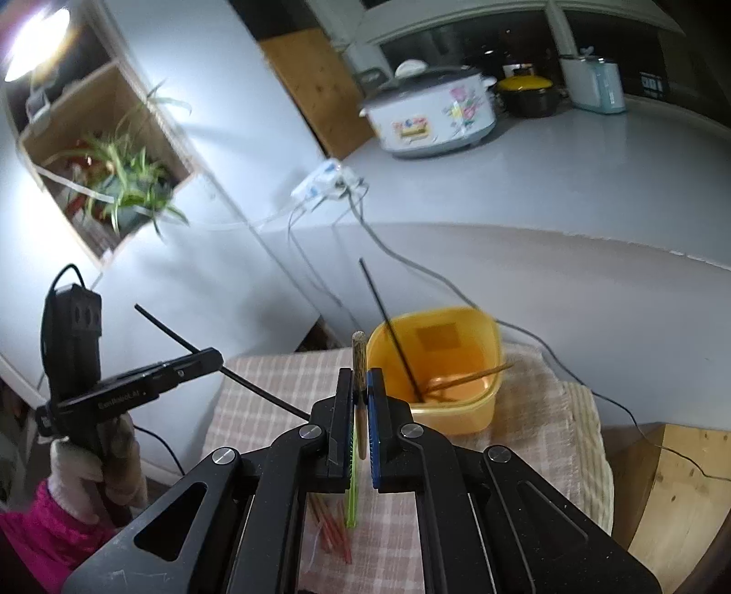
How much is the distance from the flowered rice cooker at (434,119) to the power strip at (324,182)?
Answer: Roughly 23.1 cm
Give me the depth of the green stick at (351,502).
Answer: Roughly 31.0 cm
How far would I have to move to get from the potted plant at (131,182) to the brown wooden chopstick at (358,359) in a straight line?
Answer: Roughly 38.6 cm
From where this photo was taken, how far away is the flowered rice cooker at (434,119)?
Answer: Roughly 39.1 cm
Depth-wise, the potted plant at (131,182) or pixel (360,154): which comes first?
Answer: The potted plant at (131,182)
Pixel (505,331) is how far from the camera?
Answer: Roughly 38.4 cm
